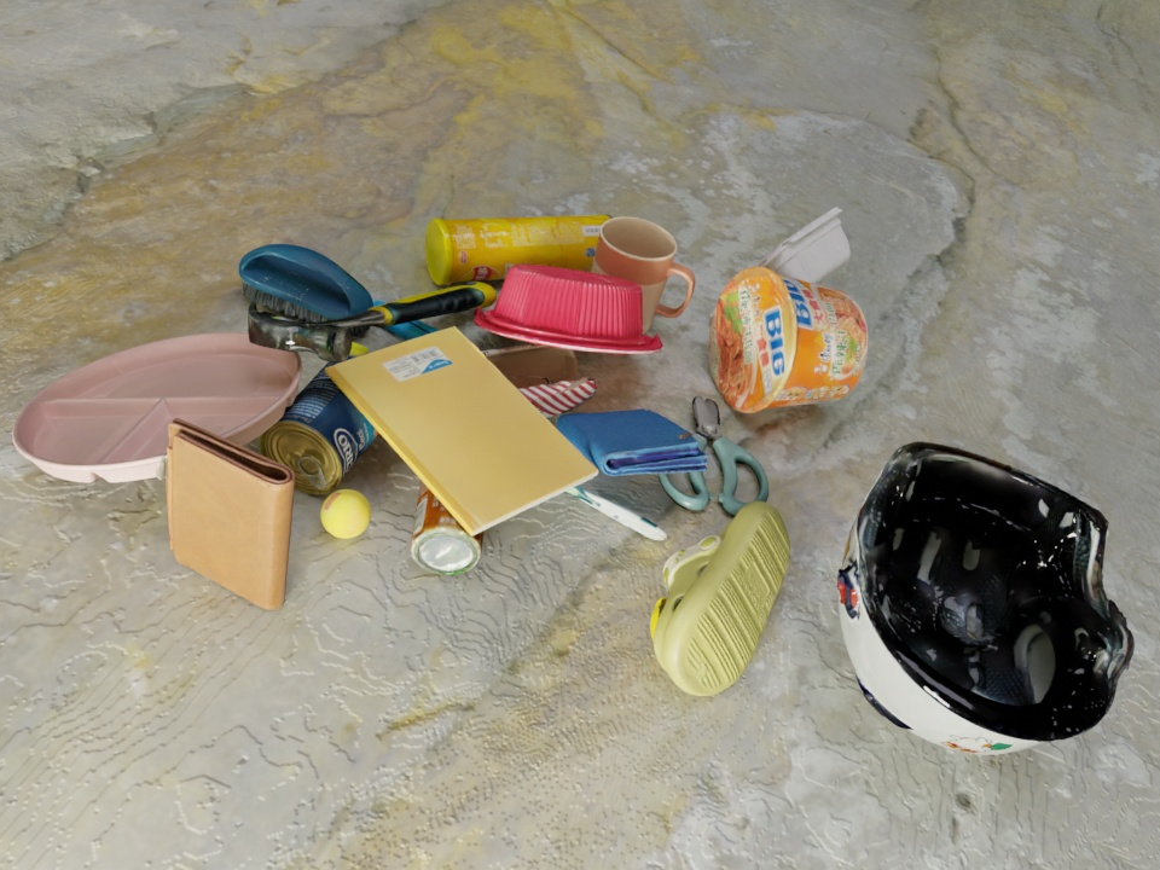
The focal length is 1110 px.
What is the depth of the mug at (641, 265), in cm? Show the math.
Edges: (604, 222), (682, 313)
Actual span across the view ≈ 13.1 cm
Apparent span = √((682 - 604)² + (313 - 222)²) = 120 px
Distance = focal length × actual span / apparent span = 1110 × 13.1 / 120 = 121.2 cm
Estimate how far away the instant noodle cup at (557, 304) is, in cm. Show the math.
Edges: (474, 315), (663, 344)
Actual span across the view ≈ 19.1 cm
Apparent span = √((663 - 474)² + (344 - 315)²) = 191 px
Distance = focal length × actual span / apparent span = 1110 × 19.1 / 191 = 111.0 cm
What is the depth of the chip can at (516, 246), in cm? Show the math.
Edges: (425, 251), (595, 248)
Actual span across the view ≈ 19.1 cm
Apparent span = √((595 - 425)² + (251 - 248)²) = 170 px
Distance = focal length × actual span / apparent span = 1110 × 19.1 / 170 = 124.7 cm
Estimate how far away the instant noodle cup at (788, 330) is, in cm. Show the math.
Edges: (709, 338), (867, 338)
Actual span across the view ≈ 16.5 cm
Apparent span = 867 - 709 = 158 px
Distance = focal length × actual span / apparent span = 1110 × 16.5 / 158 = 115.9 cm
